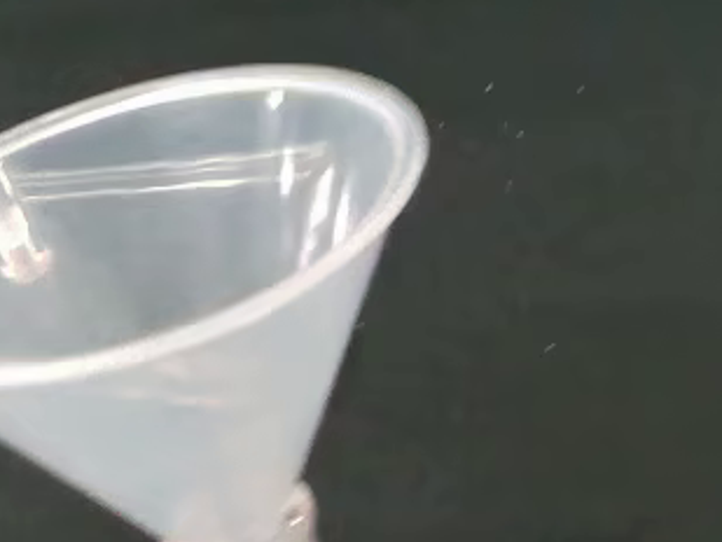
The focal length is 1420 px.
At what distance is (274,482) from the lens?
225mm

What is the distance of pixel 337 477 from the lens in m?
0.36

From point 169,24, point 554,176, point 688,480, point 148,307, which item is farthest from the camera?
point 169,24

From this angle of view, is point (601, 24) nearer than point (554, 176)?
No

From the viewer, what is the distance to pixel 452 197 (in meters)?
0.43

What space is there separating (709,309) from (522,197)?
72 millimetres

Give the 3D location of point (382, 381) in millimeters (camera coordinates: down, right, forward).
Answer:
(30, 6, 381)

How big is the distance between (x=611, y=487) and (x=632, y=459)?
0.01 meters

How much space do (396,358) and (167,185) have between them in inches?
5.49

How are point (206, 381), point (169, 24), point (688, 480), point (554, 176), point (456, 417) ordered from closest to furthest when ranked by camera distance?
point (206, 381), point (688, 480), point (456, 417), point (554, 176), point (169, 24)

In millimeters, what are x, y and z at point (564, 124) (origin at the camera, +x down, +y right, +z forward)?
(-46, 63, 447)

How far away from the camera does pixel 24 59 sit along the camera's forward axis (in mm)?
533

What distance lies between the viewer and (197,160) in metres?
0.26

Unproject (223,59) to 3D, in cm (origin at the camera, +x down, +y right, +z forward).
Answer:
(-7.5, -4.9, 50.9)

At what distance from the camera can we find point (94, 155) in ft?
0.86

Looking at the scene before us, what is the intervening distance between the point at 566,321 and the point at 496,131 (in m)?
0.09

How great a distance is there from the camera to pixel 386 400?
14.81 inches

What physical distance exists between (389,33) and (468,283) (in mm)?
133

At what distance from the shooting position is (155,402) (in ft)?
0.67

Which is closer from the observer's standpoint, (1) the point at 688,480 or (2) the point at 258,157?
(2) the point at 258,157

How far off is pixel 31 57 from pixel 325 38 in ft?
0.37

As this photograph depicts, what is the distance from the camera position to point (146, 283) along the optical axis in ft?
0.85

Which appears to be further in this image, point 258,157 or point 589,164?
point 589,164
